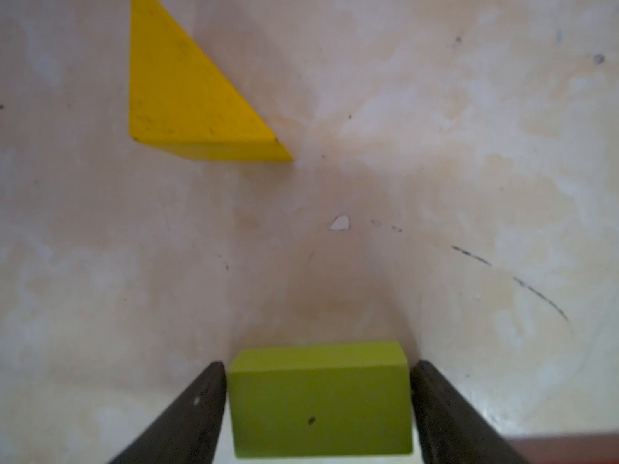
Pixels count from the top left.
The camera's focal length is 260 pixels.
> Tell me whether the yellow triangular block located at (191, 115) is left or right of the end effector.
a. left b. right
a
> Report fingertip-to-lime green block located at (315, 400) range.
1.0 cm
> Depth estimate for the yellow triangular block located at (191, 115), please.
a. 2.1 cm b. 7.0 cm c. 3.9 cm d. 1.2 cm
b
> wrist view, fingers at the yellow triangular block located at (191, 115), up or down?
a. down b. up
b
